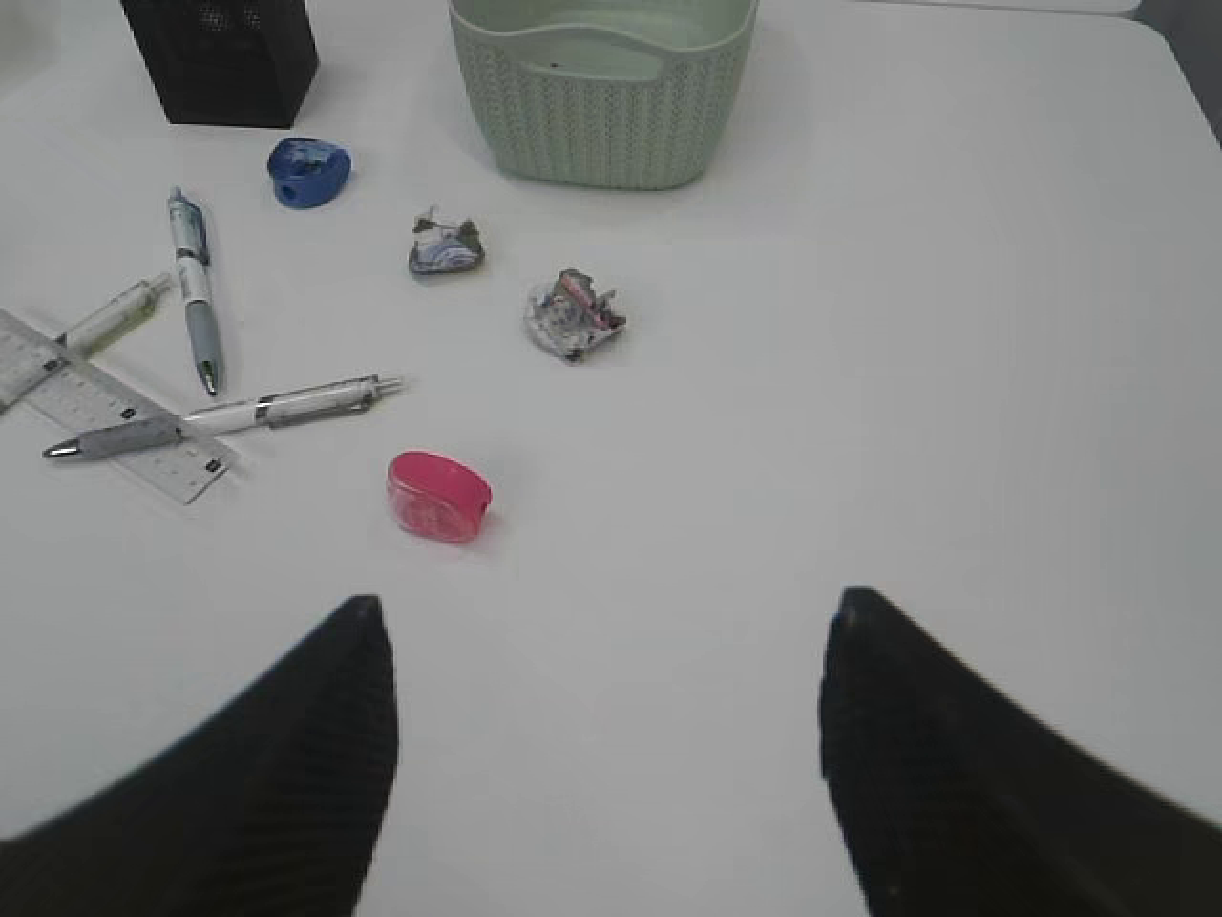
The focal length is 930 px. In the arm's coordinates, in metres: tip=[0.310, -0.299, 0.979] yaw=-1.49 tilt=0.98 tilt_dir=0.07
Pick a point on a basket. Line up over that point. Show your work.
Basket: pixel (606, 90)
Where the gripper would land: (583, 853)
Gap right in the picture ≈ 0.013 m
Gap up in the picture ≈ 0.352 m
Picture right, in the arm's axes = (cos(yaw), sin(yaw)) = (cos(-1.49), sin(-1.49)) = (0.081, -0.997)
Picture up, in the arm's axes = (-sin(yaw), cos(yaw)) = (0.997, 0.081)
Move = gap right × picture right + gap up × picture up = 0.013 × (0.081, -0.997) + 0.352 × (0.997, 0.081) = (0.352, 0.016) m
Goal = tip + move = (0.310, -0.299) + (0.352, 0.016) = (0.662, -0.283) m
Distance to move = √(0.352² + 0.016²) = 0.352 m
Already lined up (within 0.02 m)? 0.352 ≥ 0.02, so no
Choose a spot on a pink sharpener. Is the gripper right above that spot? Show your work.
Pink sharpener: pixel (442, 493)
Where the gripper would land: (583, 853)
Gap right in the picture ≈ -0.053 m
Gap up in the picture ≈ 0.123 m
Picture right, in the arm's axes = (cos(yaw), sin(yaw)) = (cos(-1.49), sin(-1.49)) = (0.081, -0.997)
Picture up, in the arm's axes = (-sin(yaw), cos(yaw)) = (0.997, 0.081)
Move = gap right × picture right + gap up × picture up = -0.053 × (0.081, -0.997) + 0.123 × (0.997, 0.081) = (0.118, 0.063) m
Goal = tip + move = (0.310, -0.299) + (0.118, 0.063) = (0.428, -0.236) m
Distance to move = √(0.118² + 0.063²) = 0.134 m
Lined up (within 0.02 m)? 0.134 ≥ 0.02, so no
